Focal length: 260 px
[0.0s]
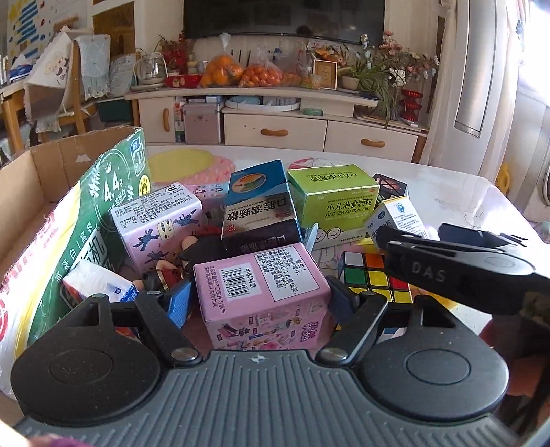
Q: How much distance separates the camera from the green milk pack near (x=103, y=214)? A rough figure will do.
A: 19 centimetres
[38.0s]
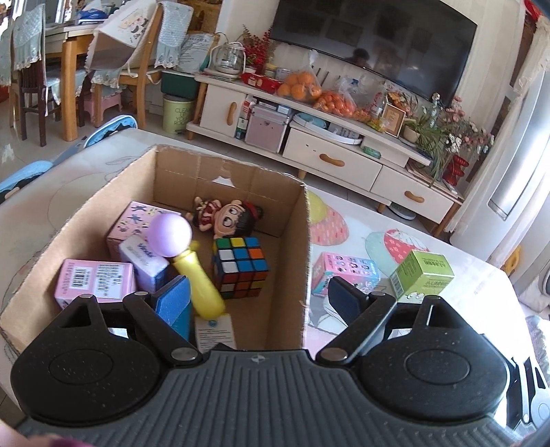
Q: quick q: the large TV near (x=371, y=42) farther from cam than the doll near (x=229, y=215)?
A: yes
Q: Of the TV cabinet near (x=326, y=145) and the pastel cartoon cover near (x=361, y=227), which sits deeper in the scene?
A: the TV cabinet
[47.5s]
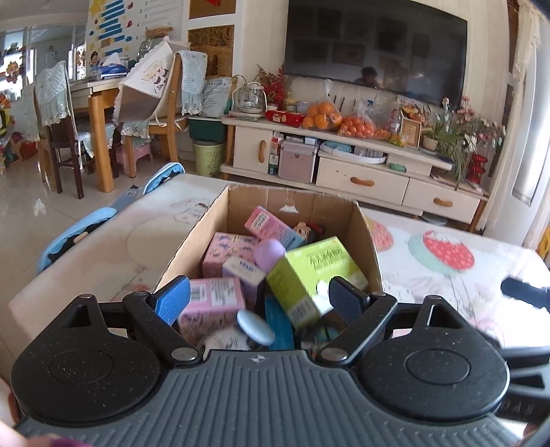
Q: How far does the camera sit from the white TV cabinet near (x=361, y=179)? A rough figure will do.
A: 132 centimetres
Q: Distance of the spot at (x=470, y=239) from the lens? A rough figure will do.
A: 48 centimetres
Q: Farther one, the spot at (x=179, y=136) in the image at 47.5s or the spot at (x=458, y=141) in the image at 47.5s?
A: the spot at (x=179, y=136) in the image at 47.5s
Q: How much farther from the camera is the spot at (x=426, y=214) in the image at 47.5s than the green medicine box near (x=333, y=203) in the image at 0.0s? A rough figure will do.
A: 111 centimetres
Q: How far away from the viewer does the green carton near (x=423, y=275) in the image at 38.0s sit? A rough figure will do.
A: 29 centimetres
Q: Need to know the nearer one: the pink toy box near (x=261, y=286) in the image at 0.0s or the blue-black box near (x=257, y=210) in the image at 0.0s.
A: the pink toy box
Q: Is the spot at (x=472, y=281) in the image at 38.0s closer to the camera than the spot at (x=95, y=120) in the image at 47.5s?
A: yes
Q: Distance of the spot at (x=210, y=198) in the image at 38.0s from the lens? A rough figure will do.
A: 34 centimetres
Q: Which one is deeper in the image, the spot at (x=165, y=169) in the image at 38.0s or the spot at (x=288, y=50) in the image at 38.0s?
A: the spot at (x=288, y=50) in the image at 38.0s
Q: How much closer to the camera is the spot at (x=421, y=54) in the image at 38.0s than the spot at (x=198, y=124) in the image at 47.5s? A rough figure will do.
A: 51 centimetres
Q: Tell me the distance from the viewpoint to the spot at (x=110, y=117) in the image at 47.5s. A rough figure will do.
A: 133 centimetres
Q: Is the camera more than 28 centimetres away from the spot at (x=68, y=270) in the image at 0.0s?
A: no
